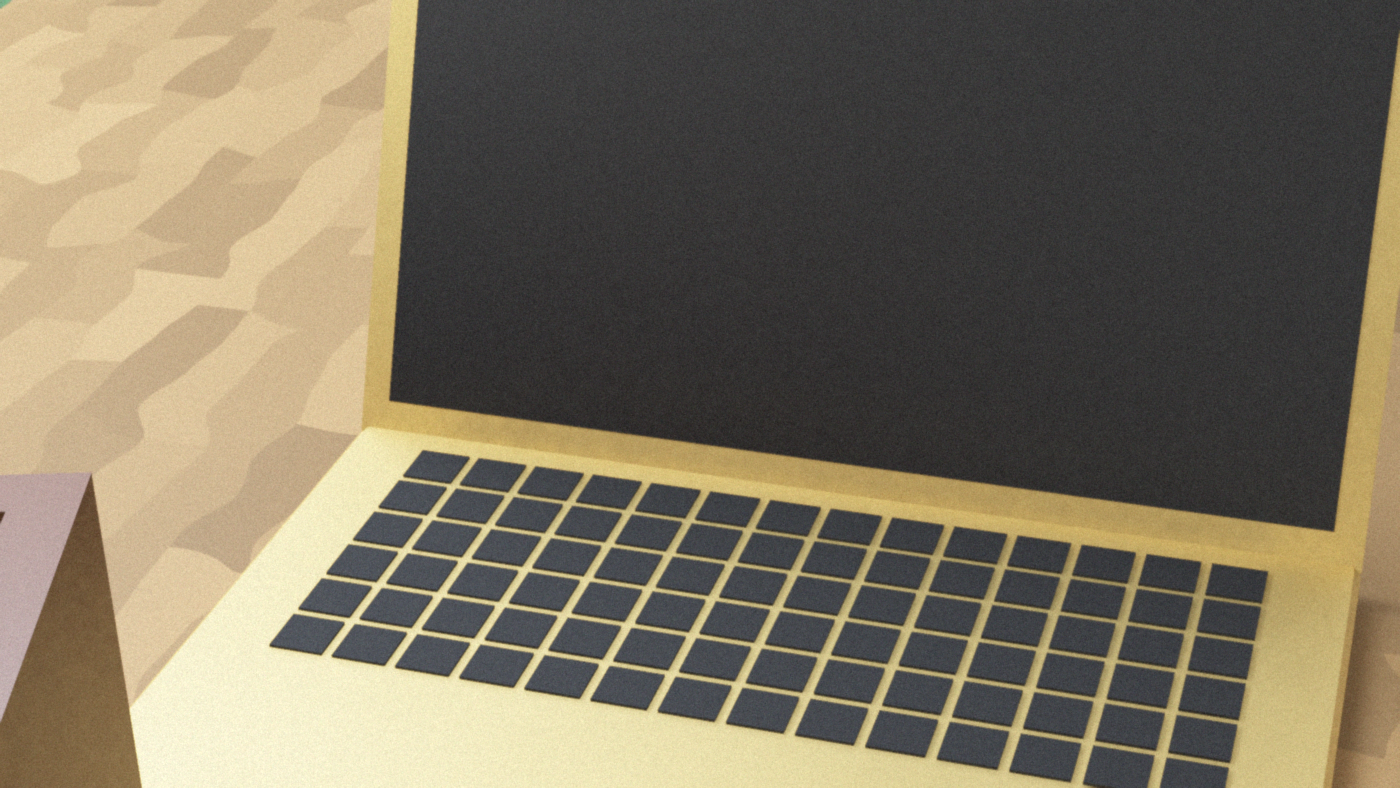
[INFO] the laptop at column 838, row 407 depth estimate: 761 millimetres
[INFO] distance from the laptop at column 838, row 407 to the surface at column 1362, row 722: 181 millimetres
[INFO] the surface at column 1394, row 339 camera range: 869 millimetres
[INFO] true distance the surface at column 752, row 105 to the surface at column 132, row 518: 232 millimetres
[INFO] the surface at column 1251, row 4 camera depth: 713 millimetres
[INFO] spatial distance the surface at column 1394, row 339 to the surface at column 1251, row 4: 200 millimetres
